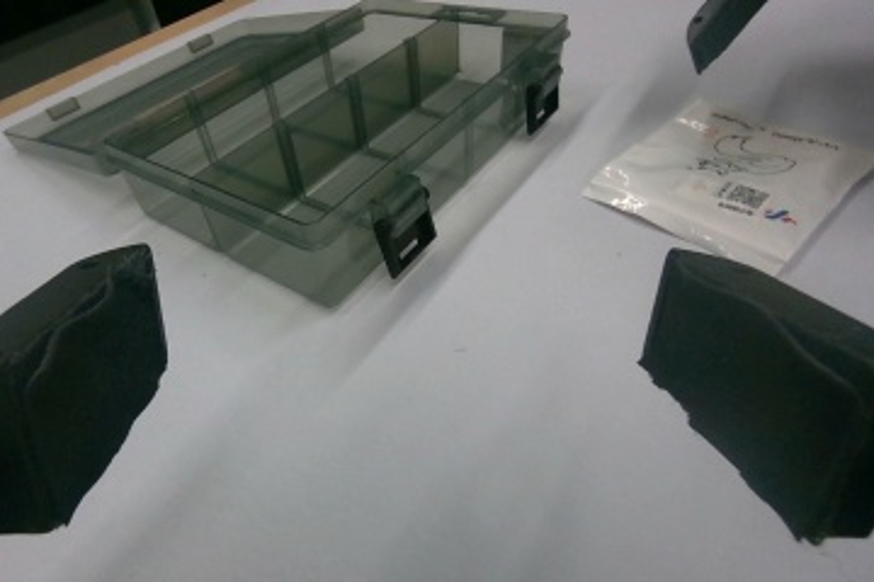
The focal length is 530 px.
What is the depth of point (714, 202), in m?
0.212
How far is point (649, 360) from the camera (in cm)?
8.6
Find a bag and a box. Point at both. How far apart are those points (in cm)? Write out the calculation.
Bag: pixel (731, 175), depth ~ 22.3 cm
Box: pixel (338, 134), depth ~ 25.5 cm
Offset across the image ~ 17.2 cm
Depth offset = 25.5 - 22.3 = 3.2 cm
Distance = sqrt(offset across the image**2 + depth offset**2) = sqrt(17.2**2 + 3.2**2) = 17.5 cm
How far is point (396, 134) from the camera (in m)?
0.279
